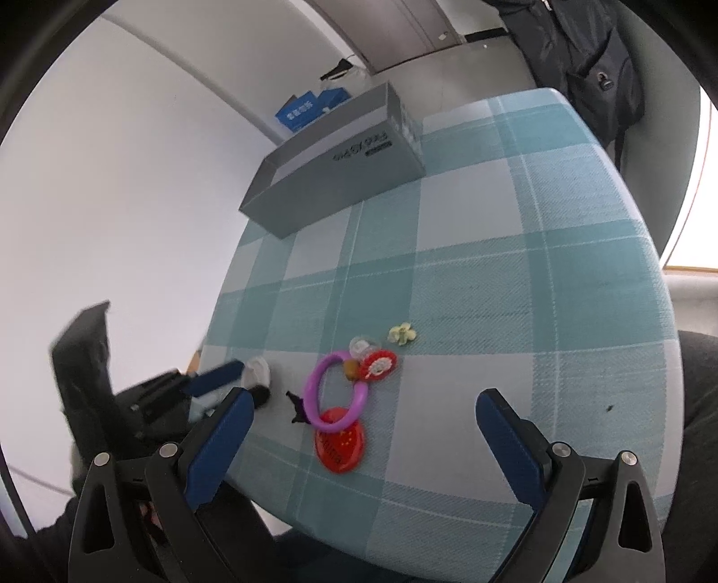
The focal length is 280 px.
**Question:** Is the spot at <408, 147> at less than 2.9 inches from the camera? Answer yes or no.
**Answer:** No

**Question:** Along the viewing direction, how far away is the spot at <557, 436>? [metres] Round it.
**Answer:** Maybe 0.09 metres.

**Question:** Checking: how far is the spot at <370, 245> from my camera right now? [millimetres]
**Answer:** Depth: 212 millimetres.

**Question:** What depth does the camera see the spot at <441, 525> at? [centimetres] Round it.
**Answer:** It's roughly 11 centimetres from the lens.

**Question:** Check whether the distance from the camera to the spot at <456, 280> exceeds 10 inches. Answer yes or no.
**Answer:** No

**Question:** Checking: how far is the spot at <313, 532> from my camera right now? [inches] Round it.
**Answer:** 5 inches from the camera.

